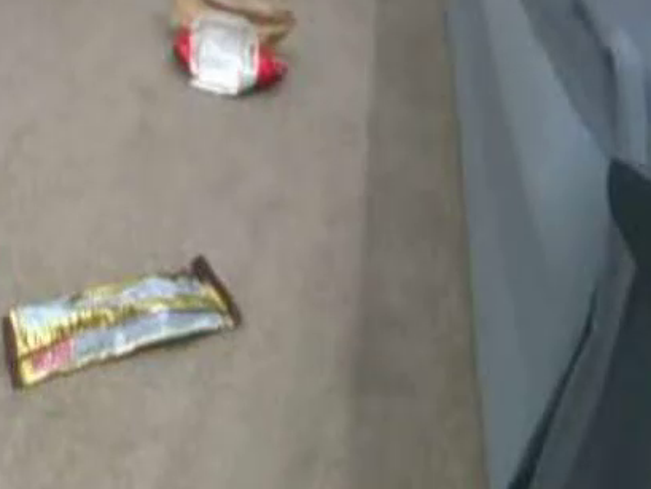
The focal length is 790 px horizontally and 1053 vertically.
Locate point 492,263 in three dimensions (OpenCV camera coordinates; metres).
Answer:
(0.130, 0.009, 0.647)

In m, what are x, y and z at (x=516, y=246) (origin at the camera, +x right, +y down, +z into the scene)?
(0.133, -0.001, 0.578)

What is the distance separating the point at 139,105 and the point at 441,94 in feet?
1.494

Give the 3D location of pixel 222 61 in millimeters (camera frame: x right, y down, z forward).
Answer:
(-139, -184, 1032)

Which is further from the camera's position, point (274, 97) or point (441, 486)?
point (274, 97)

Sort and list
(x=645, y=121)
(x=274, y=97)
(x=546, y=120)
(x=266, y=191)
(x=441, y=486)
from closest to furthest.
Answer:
(x=645, y=121) < (x=546, y=120) < (x=441, y=486) < (x=266, y=191) < (x=274, y=97)

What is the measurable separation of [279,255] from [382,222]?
14.3cm

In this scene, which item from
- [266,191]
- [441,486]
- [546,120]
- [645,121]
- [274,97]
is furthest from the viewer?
[274,97]

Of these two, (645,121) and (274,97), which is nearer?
(645,121)

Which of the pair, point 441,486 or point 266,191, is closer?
point 441,486

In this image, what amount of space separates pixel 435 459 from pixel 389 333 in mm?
120

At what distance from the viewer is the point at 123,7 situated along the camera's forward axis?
3.803ft

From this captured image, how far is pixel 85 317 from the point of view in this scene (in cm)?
65.9

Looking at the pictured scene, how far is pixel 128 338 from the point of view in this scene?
66.7 cm

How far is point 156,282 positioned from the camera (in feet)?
2.357

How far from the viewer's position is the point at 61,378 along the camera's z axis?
630mm

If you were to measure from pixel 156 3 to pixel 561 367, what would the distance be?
2.890 feet

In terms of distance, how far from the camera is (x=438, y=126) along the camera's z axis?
43.02 inches

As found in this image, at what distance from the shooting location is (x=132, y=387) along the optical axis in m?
0.644

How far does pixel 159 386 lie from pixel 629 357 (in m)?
0.370

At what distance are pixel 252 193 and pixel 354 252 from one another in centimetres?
12.7

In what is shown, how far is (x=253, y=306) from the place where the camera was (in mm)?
749

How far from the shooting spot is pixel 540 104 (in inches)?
22.50
